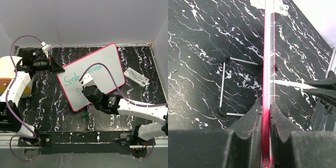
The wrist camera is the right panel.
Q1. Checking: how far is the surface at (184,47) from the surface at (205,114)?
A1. roughly 16.3 centimeters

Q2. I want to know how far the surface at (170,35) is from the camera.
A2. roughly 36.4 centimeters

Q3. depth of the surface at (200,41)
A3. roughly 39.5 centimeters

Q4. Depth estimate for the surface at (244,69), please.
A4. roughly 43.6 centimeters

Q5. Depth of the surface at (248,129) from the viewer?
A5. roughly 7.6 centimeters

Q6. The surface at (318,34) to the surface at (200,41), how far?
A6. roughly 57.6 centimeters

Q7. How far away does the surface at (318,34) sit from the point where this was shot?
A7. roughly 71.6 centimeters

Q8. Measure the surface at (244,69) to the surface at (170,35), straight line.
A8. roughly 19.0 centimeters

